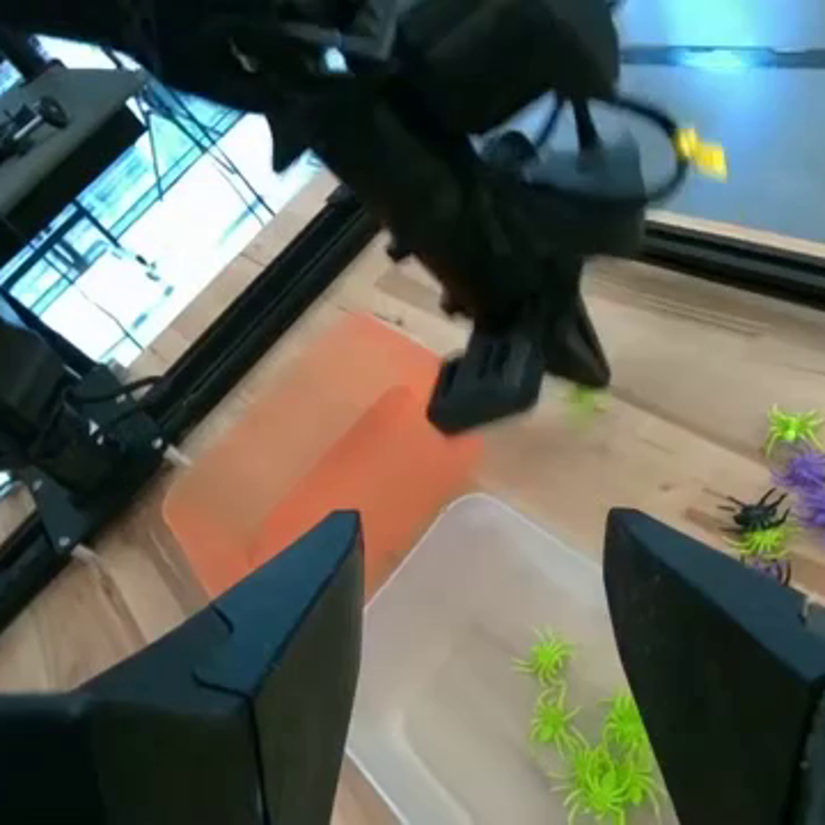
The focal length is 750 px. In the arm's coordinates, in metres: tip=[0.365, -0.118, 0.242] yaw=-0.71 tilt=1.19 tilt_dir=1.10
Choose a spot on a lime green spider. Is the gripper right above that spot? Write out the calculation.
Lime green spider: pixel (555, 732)
Spot straight below the gripper: below the image
Error right in the image ~ -0.085 m
Error up in the image ~ 0.067 m
Image right, in the arm's axes = (cos(yaw), sin(yaw)) = (cos(-0.71), sin(-0.71)) = (0.758, -0.652)
Image up, in the arm's axes = (-sin(yaw), cos(yaw)) = (0.652, 0.758)
Move = error right * image right + error up * image up = -0.085 * (0.758, -0.652) + 0.067 * (0.652, 0.758) = (-0.021, 0.106) m
Target = tip + move = (0.365, -0.118) + (-0.021, 0.106) = (0.344, -0.012) m
Distance to move = sqrt((-0.021)**2 + 0.106**2) = 0.108 m
Lined up (within 0.02 m)? 0.108 >= 0.02, so no
